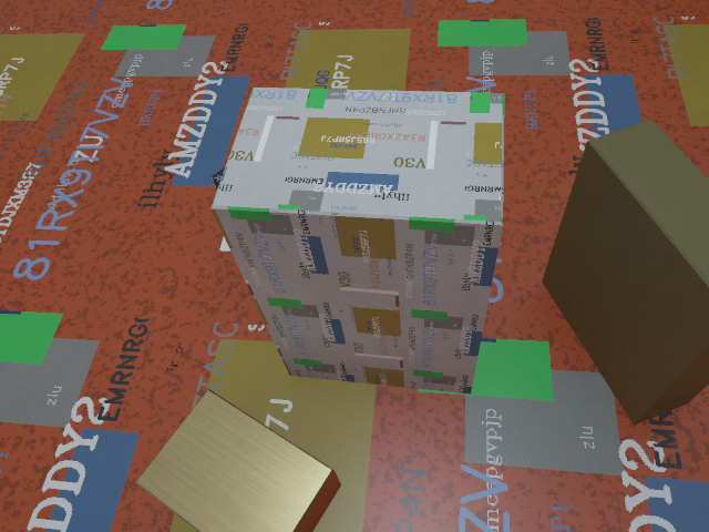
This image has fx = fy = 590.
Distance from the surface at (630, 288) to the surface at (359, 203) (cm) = 13.1
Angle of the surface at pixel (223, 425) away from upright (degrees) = 90
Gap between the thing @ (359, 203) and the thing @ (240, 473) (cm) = 3.3
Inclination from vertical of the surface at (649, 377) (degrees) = 0
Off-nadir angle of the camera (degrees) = 34
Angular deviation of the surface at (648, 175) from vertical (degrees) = 90
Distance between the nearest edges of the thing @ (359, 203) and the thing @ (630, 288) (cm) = 3.8
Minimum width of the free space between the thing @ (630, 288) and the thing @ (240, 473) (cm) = 14.3
